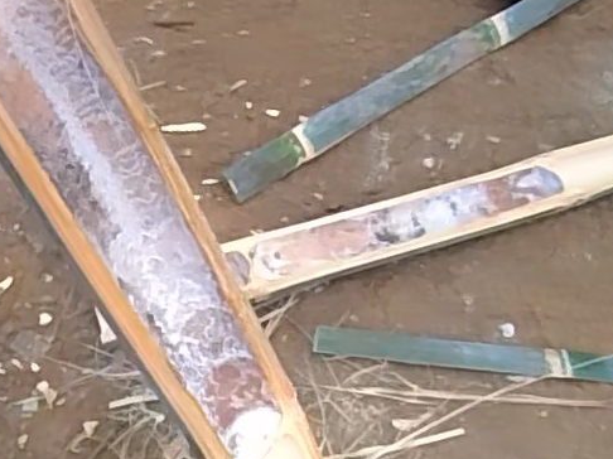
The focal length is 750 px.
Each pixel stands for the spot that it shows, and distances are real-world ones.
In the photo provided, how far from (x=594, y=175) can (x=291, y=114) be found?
0.36 meters

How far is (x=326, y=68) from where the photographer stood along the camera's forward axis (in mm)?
1023

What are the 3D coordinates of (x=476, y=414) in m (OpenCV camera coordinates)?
(0.148, 0.162, 0.678)

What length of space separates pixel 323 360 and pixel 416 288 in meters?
0.13

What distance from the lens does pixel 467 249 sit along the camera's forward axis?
79.5 cm

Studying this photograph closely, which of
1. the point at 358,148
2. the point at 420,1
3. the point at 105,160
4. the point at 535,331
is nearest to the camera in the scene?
the point at 105,160

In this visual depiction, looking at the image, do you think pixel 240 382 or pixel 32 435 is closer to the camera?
pixel 240 382

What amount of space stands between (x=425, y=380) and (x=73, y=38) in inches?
18.77

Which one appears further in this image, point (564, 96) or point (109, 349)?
point (564, 96)

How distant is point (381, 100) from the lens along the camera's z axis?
3.090 ft

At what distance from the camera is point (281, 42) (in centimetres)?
106.7

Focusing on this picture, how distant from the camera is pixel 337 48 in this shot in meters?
1.06

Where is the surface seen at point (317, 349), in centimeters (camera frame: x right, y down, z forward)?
(1.0, 11.3, 71.2)

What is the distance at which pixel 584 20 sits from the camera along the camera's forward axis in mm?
1098

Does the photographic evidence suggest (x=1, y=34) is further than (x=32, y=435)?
No

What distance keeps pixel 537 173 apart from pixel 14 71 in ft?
2.08

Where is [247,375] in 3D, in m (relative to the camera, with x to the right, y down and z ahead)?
(-0.036, 0.088, 0.458)

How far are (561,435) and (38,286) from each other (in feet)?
1.69

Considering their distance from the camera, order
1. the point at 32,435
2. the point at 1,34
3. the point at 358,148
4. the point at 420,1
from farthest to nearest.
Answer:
the point at 420,1 > the point at 358,148 > the point at 32,435 > the point at 1,34

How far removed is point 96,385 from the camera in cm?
68.8

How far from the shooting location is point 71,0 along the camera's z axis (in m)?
0.32

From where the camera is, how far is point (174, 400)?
1.283 ft

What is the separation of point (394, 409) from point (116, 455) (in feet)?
0.80
